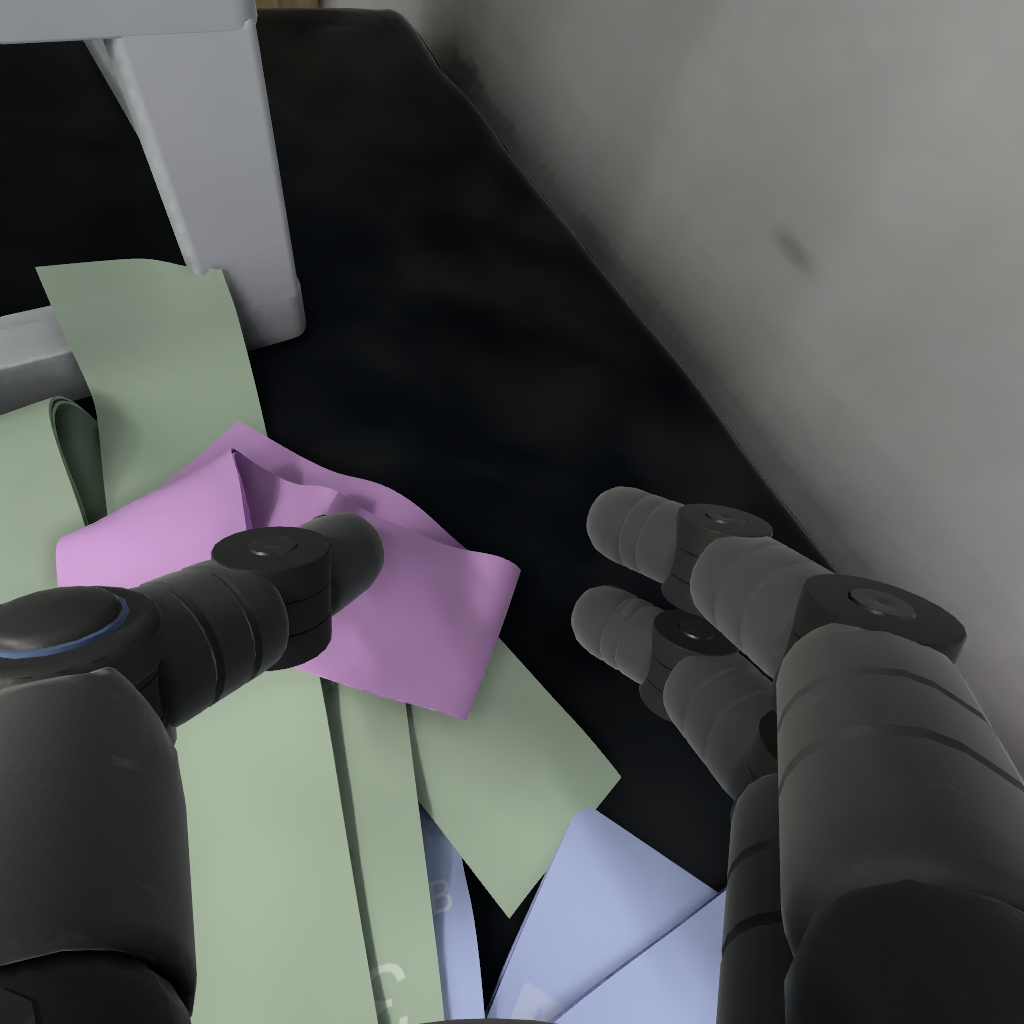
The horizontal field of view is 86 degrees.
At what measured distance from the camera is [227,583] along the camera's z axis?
0.342 ft

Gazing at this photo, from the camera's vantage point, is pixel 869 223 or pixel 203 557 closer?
pixel 203 557

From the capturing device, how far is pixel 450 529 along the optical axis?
0.197m

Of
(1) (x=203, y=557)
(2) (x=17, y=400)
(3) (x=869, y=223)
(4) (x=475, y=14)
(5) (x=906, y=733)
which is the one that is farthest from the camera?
(4) (x=475, y=14)

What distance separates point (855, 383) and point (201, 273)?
24.5cm

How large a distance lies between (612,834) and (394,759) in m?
0.069

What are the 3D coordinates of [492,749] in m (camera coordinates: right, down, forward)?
(-0.006, 0.072, 0.164)

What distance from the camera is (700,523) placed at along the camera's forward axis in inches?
4.81

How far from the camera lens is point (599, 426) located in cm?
23.4

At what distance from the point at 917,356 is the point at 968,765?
195mm

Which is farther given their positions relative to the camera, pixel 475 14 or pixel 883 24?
pixel 475 14

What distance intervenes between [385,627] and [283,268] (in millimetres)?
130

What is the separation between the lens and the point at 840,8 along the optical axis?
0.181 m

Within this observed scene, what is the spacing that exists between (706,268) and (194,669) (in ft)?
0.875

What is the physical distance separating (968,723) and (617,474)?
167 millimetres

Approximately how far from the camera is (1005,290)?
0.172m

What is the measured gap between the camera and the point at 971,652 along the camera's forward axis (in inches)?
8.71

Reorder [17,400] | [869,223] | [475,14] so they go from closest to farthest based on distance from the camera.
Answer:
1. [17,400]
2. [869,223]
3. [475,14]

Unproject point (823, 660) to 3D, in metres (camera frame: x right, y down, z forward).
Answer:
(0.044, 0.021, 0.077)

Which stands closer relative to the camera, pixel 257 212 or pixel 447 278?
pixel 257 212

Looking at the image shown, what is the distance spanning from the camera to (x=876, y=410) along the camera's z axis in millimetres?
219

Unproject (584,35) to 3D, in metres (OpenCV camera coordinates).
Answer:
(0.036, -0.239, 0.274)

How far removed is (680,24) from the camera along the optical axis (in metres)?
0.230
